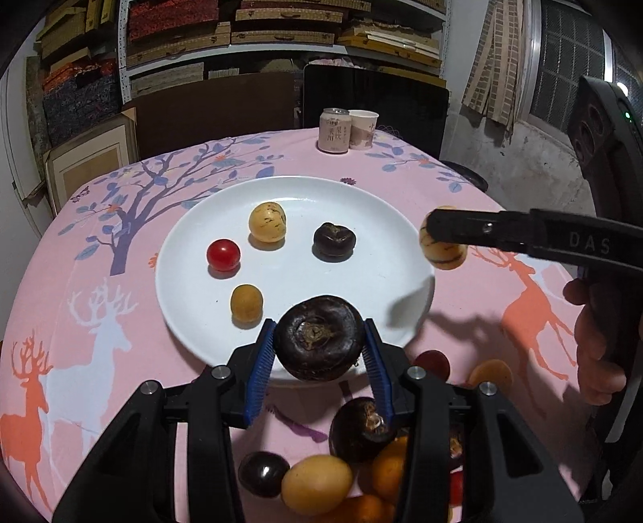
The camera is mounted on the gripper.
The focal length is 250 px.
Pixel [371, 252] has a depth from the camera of 257 mm.
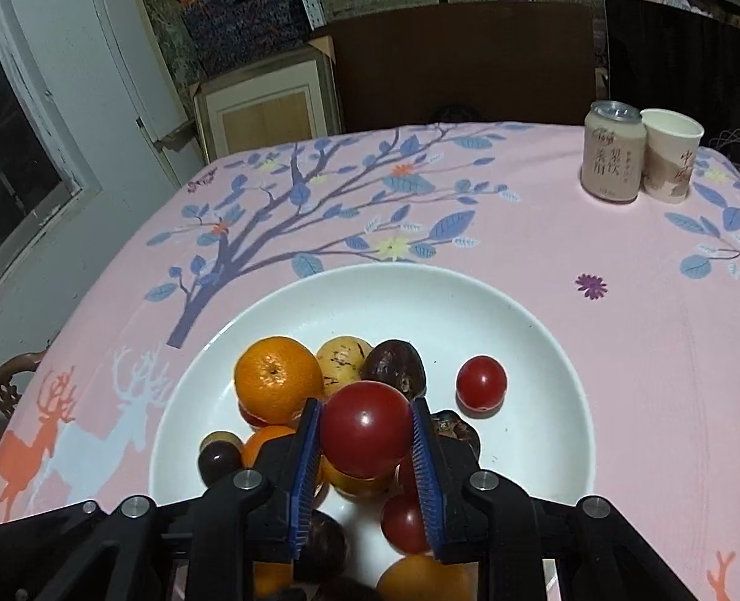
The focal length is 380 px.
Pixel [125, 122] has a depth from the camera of 1097 mm.
